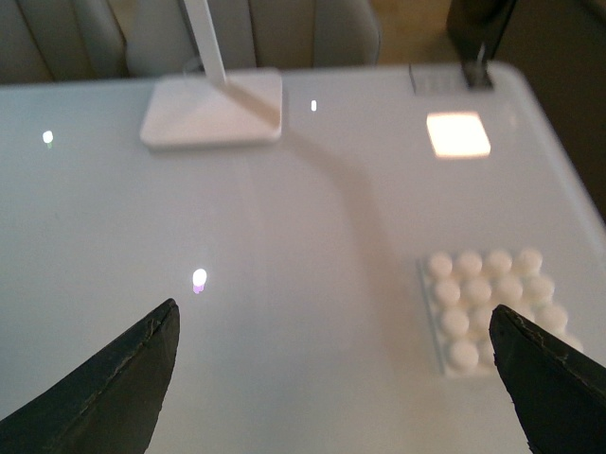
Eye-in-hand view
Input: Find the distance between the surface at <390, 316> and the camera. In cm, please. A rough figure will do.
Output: The estimated depth of the surface at <390, 316> from the camera is 43 centimeters.
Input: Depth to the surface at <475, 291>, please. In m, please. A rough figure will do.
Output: The z-distance from the camera to the surface at <475, 291> is 0.41 meters.
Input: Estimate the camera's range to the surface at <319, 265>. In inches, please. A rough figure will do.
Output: In this image, the depth of the surface at <319, 265> is roughly 19 inches.
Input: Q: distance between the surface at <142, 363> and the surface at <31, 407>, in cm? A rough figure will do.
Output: The direct distance between the surface at <142, 363> and the surface at <31, 407> works out to 2 centimeters.
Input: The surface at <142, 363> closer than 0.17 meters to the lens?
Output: yes
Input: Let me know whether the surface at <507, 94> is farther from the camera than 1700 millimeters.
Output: no
